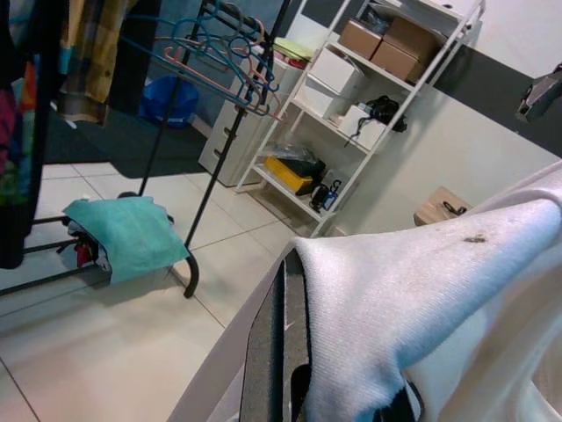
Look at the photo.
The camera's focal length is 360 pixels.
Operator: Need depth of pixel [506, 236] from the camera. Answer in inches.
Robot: 2.9 inches
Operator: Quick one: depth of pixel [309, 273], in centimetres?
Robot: 8.4 centimetres
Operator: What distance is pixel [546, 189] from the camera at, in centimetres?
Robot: 8.3 centimetres
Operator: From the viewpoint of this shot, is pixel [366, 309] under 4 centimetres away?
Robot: no
